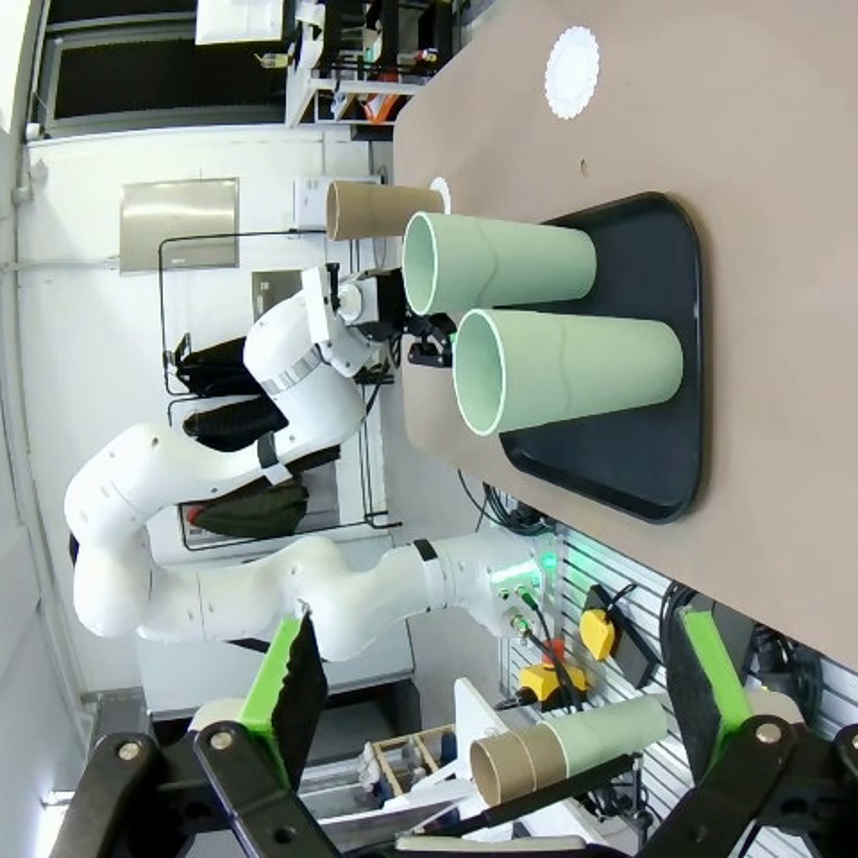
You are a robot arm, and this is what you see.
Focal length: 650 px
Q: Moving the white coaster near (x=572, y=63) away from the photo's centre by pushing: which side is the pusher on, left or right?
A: left
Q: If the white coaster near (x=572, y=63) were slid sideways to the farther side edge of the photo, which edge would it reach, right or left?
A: left
